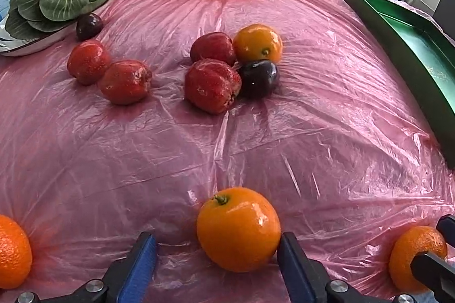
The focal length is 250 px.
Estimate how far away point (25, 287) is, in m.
0.10
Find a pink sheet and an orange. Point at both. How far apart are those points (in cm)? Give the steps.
Pink sheet: at (342, 150), depth ≈ 14.0 cm
Orange: at (237, 224), depth ≈ 9.9 cm
Gap in the image plane ≈ 7.9 cm
Depth gap = 14.0 − 9.9 = 4.1 cm
Total distance = √(gap in the image plane² + depth gap²) = √(7.9² + 4.1²) = 8.9 cm
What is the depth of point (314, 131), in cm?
14.4
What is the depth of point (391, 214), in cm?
12.4
